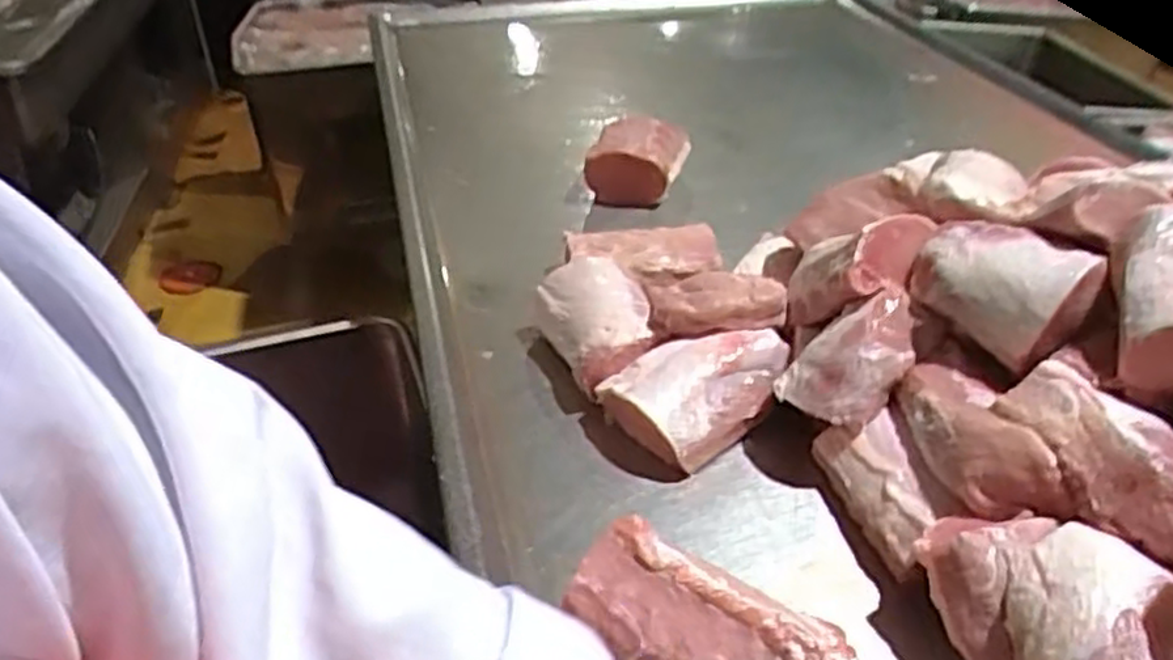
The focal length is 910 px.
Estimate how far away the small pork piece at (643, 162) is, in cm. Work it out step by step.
Opposite edges: (586, 153), (689, 153)
Physical size ≈ 14.6 cm
Apparent size = 689 - 586 = 103 px
Distance = focal length · physical size / apparent size = 910 · 14.6 / 103 = 129.0 cm
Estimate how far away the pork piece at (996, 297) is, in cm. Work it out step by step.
Opposite edges: (937, 229), (1075, 332)
Physical size ≈ 14.7 cm
Apparent size = √((1075 - 937)² + (332 - 229)²) = 172 px
Distance = focal length · physical size / apparent size = 910 · 14.7 / 172 = 77.8 cm
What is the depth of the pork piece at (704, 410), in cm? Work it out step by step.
Opposite edges: (633, 439), (776, 331)
Physical size ≈ 17.2 cm
Apparent size = √((776 - 633)² + (439 - 331)²) = 179 px
Distance = focal length · physical size / apparent size = 910 · 17.2 / 179 = 87.4 cm
